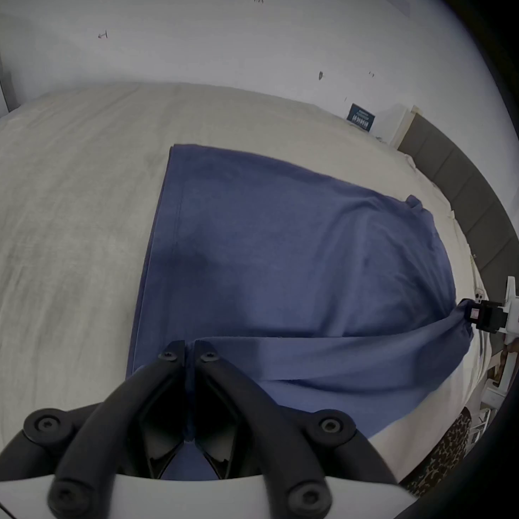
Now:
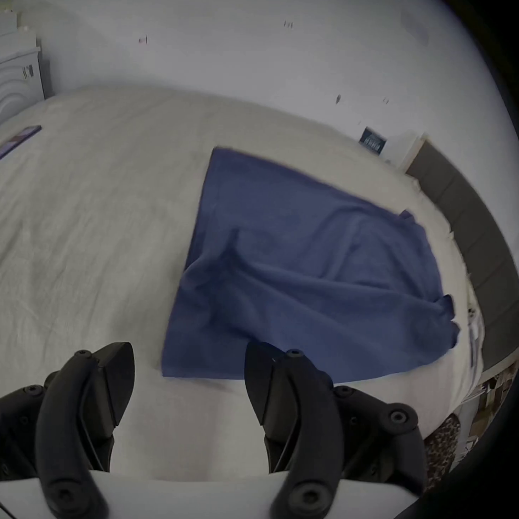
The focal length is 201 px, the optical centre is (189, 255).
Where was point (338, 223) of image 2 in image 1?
[344, 229]
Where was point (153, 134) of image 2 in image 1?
[103, 139]
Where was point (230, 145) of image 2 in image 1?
[195, 140]
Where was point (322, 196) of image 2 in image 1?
[321, 193]
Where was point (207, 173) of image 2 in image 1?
[165, 184]
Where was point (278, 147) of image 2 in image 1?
[258, 135]
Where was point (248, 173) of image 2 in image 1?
[221, 175]
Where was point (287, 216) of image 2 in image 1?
[278, 233]
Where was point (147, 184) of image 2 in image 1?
[86, 212]
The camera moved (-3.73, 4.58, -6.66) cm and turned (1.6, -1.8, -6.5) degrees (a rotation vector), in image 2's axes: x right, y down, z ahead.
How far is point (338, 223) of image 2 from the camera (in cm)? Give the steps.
In image 1: (344, 229)
Lens distortion: too large to triangulate
Depth ≈ 25.6 cm
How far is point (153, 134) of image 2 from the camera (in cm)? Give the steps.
In image 1: (103, 139)
Lens distortion: too large to triangulate
Depth ≈ 34.7 cm
